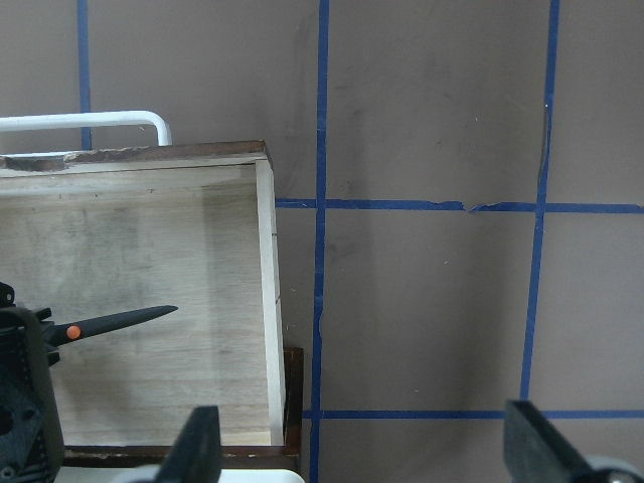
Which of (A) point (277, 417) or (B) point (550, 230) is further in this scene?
(B) point (550, 230)

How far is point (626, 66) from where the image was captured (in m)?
0.48

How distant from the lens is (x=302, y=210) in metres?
0.49

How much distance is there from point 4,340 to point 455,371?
43.4 cm

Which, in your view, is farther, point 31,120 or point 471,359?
point 471,359

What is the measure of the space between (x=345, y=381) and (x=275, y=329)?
0.20 metres

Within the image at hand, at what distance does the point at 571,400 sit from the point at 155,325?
1.524ft

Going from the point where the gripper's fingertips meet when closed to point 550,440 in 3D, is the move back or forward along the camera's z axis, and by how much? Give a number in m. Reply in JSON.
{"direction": "back", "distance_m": 0.042}

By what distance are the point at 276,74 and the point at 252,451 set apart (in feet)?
1.14

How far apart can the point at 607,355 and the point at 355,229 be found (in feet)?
1.06

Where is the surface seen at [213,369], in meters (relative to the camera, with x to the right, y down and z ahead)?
(-0.090, 0.104, 0.385)

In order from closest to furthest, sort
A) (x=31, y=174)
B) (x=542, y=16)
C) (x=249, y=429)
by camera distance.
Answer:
(x=31, y=174) → (x=249, y=429) → (x=542, y=16)

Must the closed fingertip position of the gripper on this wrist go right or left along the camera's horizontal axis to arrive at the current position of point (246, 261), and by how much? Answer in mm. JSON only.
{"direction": "left", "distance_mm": 76}

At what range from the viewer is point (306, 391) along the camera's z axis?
0.52m

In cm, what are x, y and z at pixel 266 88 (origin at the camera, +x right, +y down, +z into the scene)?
(-5.8, -15.7, 47.3)

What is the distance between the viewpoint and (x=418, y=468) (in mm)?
543

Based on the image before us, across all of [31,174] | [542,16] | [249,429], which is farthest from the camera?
[542,16]

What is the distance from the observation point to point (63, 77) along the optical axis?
0.47 m

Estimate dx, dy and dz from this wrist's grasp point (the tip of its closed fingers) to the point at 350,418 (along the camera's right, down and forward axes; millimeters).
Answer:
(19, 141, 371)

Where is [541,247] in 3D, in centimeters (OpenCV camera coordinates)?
(23.7, 0.4, 50.8)

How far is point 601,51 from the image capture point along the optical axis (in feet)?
1.57

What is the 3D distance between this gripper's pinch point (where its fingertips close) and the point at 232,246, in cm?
24.6

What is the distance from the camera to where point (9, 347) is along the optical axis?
0.24 m

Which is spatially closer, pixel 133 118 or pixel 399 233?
pixel 133 118

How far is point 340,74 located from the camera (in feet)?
1.55

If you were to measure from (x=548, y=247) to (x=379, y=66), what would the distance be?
26.5 centimetres

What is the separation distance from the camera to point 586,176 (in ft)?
1.63
